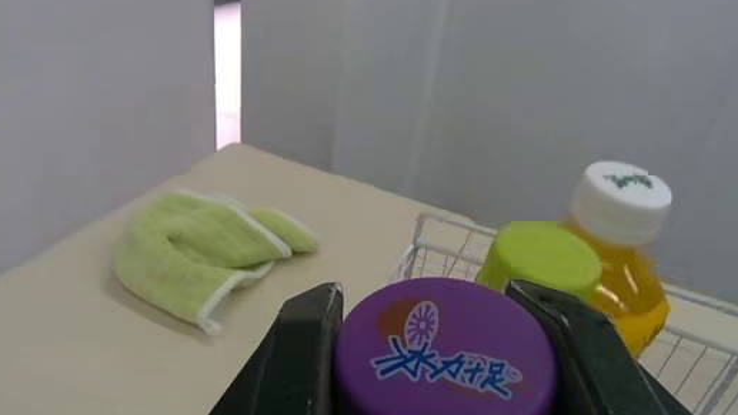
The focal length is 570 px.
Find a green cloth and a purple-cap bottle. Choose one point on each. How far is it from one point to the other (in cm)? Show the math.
Green cloth: at (194, 247), depth ≈ 54.0 cm
Purple-cap bottle: at (446, 365), depth ≈ 7.3 cm
Difference across the image ≈ 18.5 cm
Depth difference = 54.0 - 7.3 = 46.7 cm
Total distance = √(difference across the image² + depth difference²) = √(18.5² + 46.7²) = 50.2 cm
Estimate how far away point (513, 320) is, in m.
0.08
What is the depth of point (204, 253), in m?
0.54
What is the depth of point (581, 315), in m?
0.08
